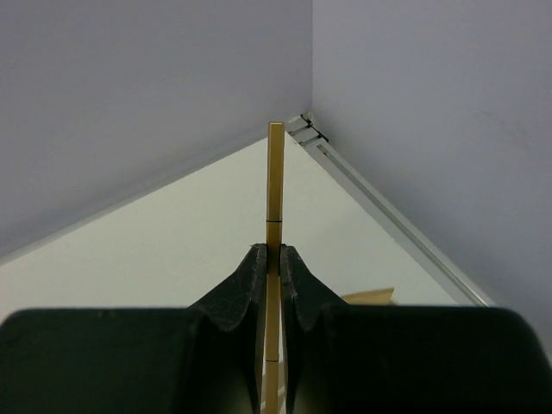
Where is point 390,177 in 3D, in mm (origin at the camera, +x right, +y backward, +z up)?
(157, -453, 38)

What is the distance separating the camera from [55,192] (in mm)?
427

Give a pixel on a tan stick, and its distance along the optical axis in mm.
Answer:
(275,172), 135 mm

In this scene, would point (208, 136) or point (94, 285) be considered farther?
point (208, 136)

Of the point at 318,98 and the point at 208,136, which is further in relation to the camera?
the point at 318,98

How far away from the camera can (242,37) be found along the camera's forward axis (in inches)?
16.40

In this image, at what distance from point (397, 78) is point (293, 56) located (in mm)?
166

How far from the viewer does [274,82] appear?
490 mm

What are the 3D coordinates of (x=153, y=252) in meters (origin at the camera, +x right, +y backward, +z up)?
(-0.144, -0.409, -0.056)

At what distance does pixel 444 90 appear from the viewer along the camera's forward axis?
0.326 metres

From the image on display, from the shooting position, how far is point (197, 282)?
0.381 meters

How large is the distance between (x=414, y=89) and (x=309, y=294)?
0.335m

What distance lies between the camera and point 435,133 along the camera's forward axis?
357 millimetres

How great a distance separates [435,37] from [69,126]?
1.281ft

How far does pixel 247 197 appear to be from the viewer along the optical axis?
0.449 m

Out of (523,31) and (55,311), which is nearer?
(55,311)

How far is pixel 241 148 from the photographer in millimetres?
528

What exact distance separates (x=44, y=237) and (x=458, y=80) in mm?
516
